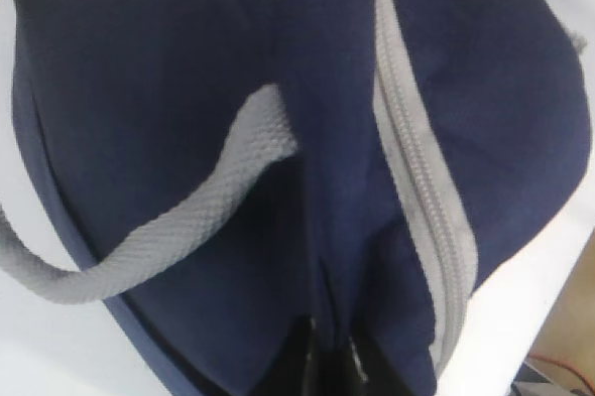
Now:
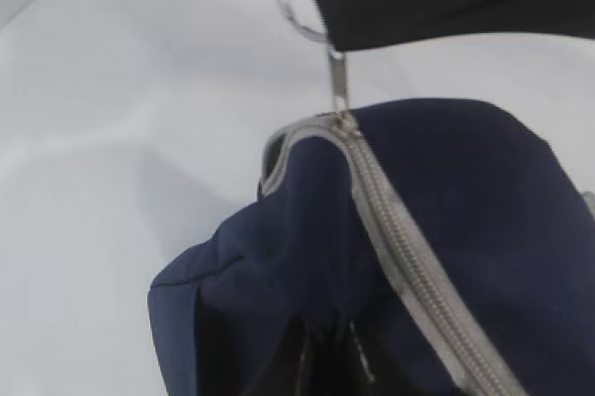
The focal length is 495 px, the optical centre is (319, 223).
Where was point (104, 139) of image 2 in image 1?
out of view
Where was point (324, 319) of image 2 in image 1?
moved
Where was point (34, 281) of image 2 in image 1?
out of view
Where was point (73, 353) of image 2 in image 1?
out of view
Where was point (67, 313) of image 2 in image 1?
out of view
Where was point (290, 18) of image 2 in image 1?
out of view
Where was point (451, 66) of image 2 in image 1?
out of view
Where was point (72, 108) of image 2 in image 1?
out of view
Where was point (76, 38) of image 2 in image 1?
out of view
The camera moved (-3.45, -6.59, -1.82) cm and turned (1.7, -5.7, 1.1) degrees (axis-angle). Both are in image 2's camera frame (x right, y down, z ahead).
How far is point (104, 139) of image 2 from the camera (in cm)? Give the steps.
Match in image 1: out of view, so can't triangulate
Estimated depth ≈ 40.3 cm
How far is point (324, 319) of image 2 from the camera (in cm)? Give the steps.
Match in image 1: it moved, so can't triangulate
Estimated depth ≈ 11.9 cm
